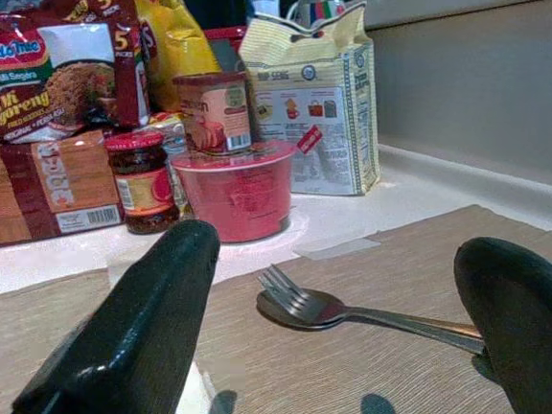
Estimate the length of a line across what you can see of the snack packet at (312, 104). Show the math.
True span ≈ 20.7 cm
Edge pixels: (304, 28), (322, 193)
Apparent span = sqrt((322 - 304)^2 + (193 - 28)^2) = 166 px
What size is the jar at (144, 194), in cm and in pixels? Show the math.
True span ≈ 11.1 cm
Edge pixels: (132, 133), (152, 232)
Apparent span = sqrt((152 - 132)^2 + (232 - 133)^2) = 101 px
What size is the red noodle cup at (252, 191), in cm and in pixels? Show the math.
True span ≈ 10.2 cm
Edge pixels: (189, 200), (290, 187)
Apparent span = sqrt((290 - 189)^2 + (200 - 187)^2) = 102 px
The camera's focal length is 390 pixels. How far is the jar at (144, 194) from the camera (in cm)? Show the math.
Distance = focal length * true span / apparent span = 390 * 11.1 / 101 = 42.9 cm
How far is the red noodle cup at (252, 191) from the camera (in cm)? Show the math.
Distance = focal length * true span / apparent span = 390 * 10.2 / 102 = 39.0 cm
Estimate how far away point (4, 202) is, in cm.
41.7
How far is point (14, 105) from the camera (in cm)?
39.4
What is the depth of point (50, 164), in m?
0.417
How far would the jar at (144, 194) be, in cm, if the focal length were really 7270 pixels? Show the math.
Distance = focal length * true span / apparent span = 7270 * 11.1 / 101 = 799.0 cm
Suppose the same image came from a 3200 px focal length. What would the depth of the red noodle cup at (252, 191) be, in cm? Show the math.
Distance = focal length * true span / apparent span = 3200 * 10.2 / 102 = 320.0 cm
